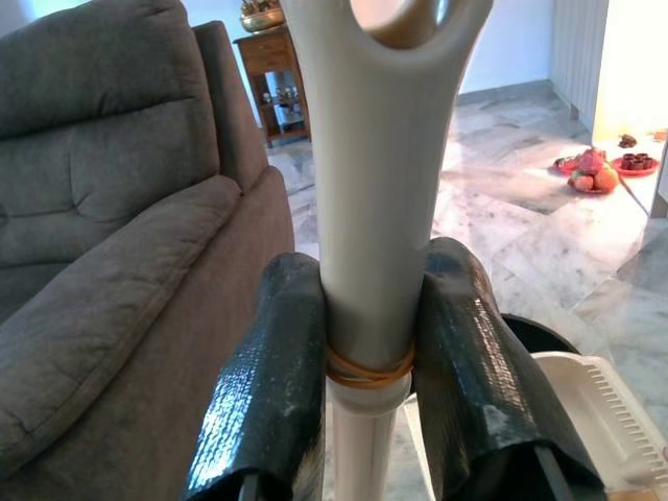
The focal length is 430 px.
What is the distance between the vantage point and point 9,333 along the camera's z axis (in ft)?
1.744

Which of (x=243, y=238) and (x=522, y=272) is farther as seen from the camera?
(x=522, y=272)

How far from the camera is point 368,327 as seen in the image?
3.24 inches

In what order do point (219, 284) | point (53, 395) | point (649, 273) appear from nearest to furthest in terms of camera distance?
point (53, 395)
point (219, 284)
point (649, 273)

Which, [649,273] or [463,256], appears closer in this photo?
[463,256]

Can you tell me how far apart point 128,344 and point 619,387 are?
59.2 centimetres

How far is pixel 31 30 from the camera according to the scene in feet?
2.756

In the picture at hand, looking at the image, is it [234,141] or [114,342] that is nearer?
[114,342]

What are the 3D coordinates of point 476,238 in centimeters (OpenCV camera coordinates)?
(44.2, -3.0, 136.8)

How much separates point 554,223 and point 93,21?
1326 mm

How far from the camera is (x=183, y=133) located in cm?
86.7

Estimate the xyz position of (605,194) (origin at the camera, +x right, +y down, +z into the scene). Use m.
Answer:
(0.901, -0.180, 1.434)

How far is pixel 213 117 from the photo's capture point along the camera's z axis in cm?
94.5

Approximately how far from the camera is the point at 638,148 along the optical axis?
1586mm

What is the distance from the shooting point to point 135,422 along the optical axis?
22.51 inches

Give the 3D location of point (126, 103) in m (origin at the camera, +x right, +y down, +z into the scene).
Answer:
(-0.427, -0.290, 0.853)

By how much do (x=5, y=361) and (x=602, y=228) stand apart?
1439 mm

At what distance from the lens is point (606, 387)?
0.457m

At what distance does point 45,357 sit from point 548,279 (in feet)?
3.674

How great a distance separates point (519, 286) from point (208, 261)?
812 millimetres

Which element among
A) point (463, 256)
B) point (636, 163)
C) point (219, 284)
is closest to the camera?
point (463, 256)

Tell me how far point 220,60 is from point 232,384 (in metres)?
1.021

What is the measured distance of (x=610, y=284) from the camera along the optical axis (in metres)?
1.089
